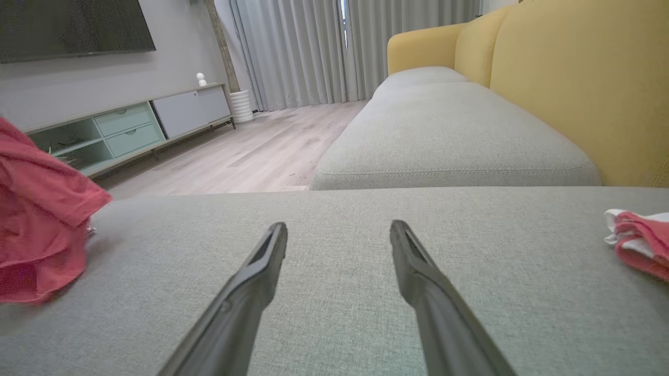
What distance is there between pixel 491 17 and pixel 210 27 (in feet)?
10.067

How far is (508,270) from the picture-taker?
0.195 m

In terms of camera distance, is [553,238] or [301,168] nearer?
[553,238]

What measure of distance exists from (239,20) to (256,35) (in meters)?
0.282

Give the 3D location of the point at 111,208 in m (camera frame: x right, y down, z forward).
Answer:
(-0.403, 0.000, 0.454)

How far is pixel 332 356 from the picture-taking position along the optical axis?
0.515 feet

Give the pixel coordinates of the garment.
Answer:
(36,220)

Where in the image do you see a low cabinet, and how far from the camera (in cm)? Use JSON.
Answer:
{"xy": [130, 130], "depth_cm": 183.8}

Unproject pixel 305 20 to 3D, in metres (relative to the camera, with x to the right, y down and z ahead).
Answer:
(-0.359, -2.311, 3.112)

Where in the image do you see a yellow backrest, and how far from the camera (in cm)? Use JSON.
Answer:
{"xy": [569, 79], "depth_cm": 56.9}

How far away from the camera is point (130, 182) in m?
1.811

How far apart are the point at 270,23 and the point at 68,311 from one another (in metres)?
3.907

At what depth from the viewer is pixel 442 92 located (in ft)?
3.290

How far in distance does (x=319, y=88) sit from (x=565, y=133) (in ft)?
10.895

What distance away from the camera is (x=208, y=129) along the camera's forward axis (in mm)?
2993

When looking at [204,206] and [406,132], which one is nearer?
[204,206]

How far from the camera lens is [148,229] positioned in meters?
0.346

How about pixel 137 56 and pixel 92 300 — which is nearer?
pixel 92 300

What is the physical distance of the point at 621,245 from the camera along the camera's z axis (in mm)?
182

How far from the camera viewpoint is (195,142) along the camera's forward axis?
2629mm
